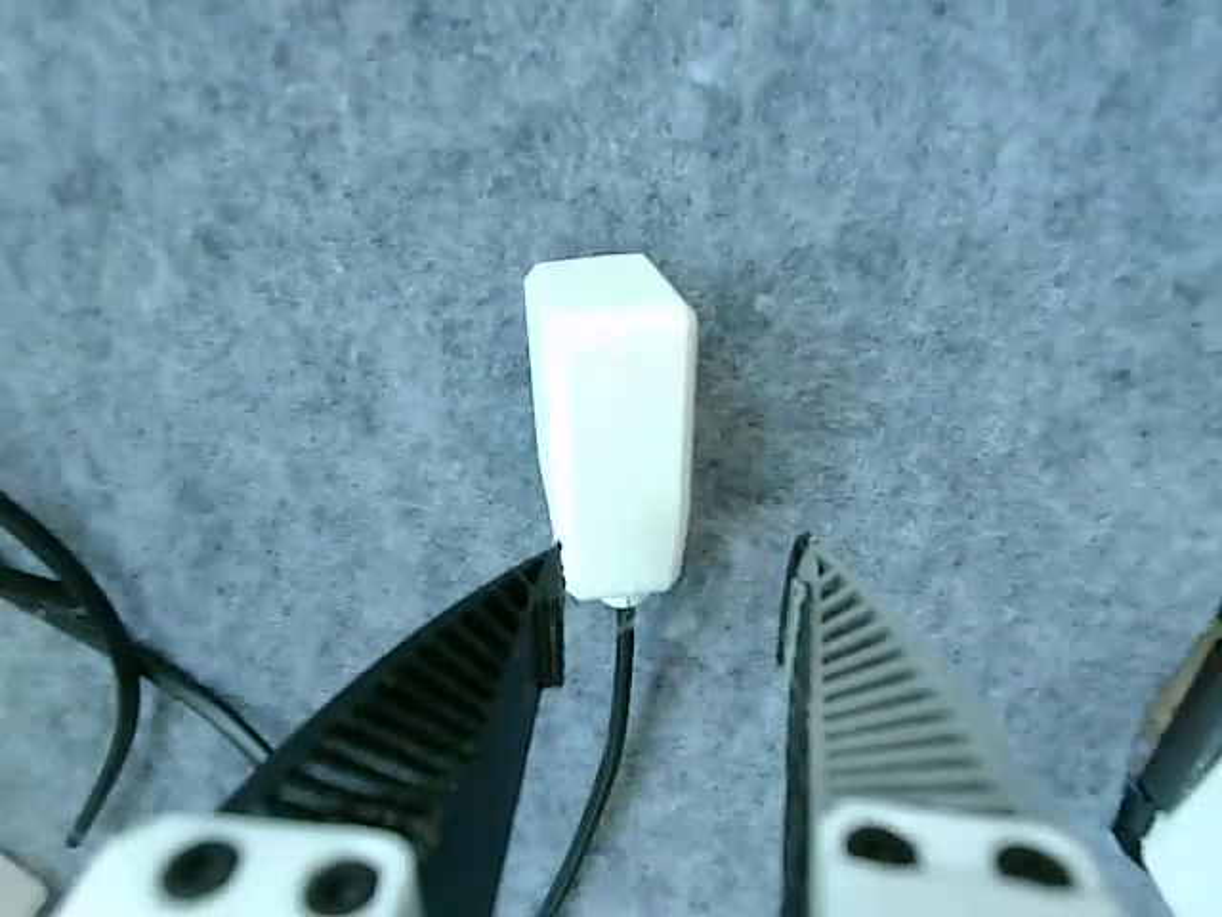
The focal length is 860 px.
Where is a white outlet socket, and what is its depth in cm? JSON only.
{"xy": [611, 409], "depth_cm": 11.7}
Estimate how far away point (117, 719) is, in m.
0.186
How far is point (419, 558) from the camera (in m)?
0.169
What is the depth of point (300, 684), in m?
0.185
